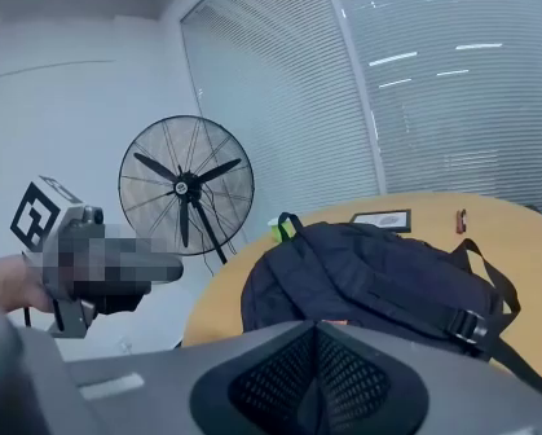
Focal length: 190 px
Distance from camera: which is greater, the surface at x=384, y=192 or the surface at x=184, y=189?
the surface at x=184, y=189
Between the backpack at x=378, y=268 and the surface at x=384, y=325, which is at greater depth?
the backpack at x=378, y=268
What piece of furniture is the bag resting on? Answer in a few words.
A round-edged table
What is the distance between the camera and the surface at x=463, y=171 (inches)?
24.0 in
Please report the distance between the lens and the surface at x=251, y=143. Report lengths in inches.
48.0 in
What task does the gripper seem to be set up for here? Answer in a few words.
Handling or packing a bag
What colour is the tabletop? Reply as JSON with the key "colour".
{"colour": "yellow-orange"}
